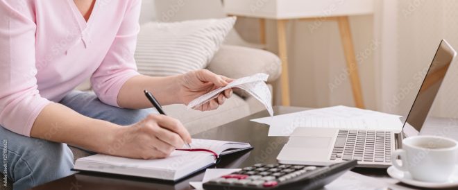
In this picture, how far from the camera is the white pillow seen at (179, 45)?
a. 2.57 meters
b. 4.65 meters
a
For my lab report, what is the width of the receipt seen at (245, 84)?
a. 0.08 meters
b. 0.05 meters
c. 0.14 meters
a
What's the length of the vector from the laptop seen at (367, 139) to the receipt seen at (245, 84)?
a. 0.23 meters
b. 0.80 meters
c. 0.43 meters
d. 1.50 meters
a
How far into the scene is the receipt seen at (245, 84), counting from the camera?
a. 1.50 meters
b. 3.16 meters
a
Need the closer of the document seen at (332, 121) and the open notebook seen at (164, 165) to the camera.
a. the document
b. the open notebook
b
